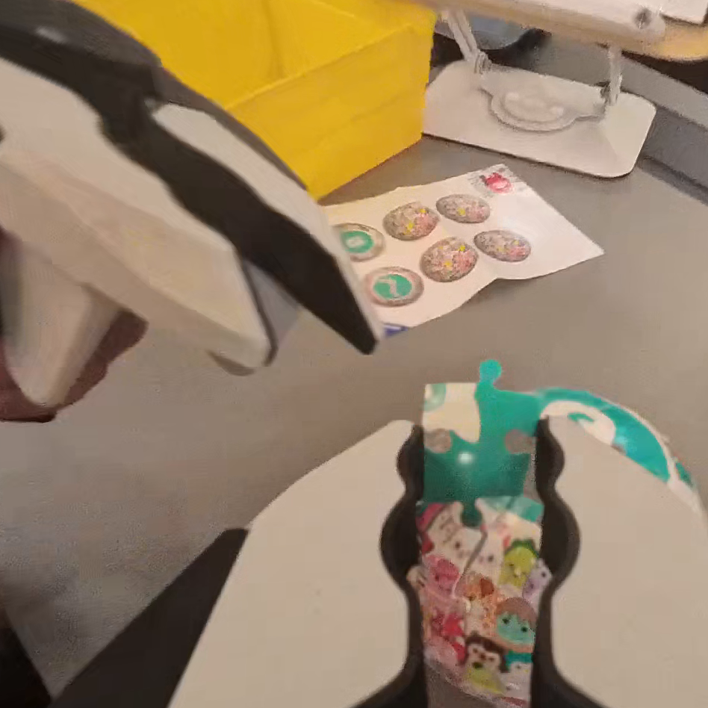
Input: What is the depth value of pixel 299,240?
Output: 0.161 metres
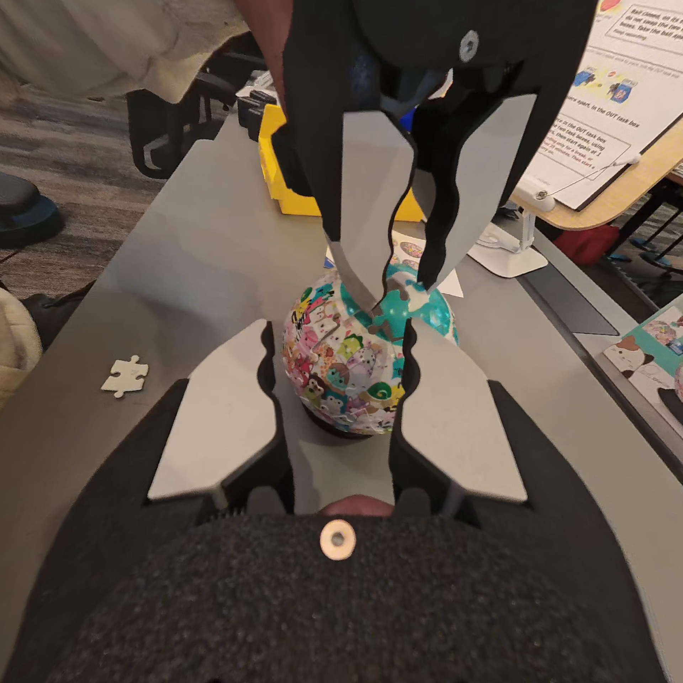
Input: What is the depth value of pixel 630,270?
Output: 2.229 metres
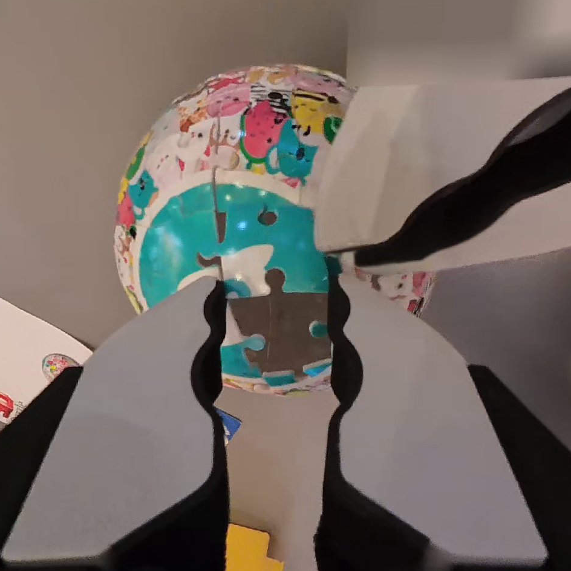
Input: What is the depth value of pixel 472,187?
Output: 0.110 metres
